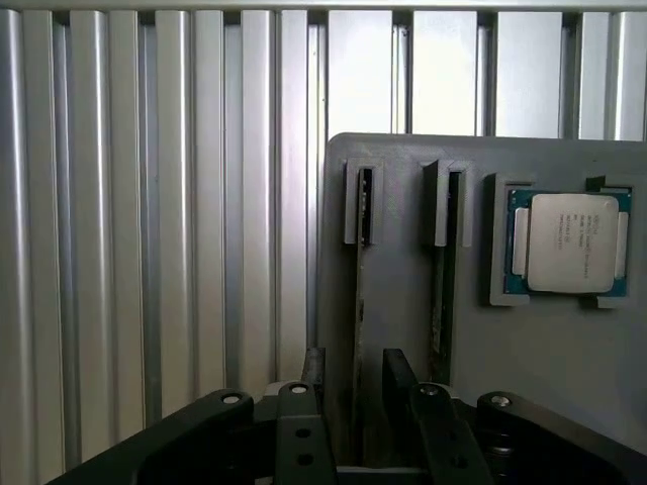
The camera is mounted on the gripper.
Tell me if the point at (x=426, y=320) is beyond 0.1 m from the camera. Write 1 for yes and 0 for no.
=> 1
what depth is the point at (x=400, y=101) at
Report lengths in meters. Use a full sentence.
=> The point at (x=400, y=101) has a depth from the camera of 0.187 m.
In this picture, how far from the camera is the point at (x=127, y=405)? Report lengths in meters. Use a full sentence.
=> Seen from the camera, the point at (x=127, y=405) lies at a depth of 0.191 m.
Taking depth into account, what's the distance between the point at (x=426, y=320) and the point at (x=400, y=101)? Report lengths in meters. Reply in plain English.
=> Straight-line distance, the point at (x=426, y=320) to the point at (x=400, y=101): 0.103 m.
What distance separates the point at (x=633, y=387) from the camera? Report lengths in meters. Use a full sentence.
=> The distance between the lens and the point at (x=633, y=387) is 0.184 m.
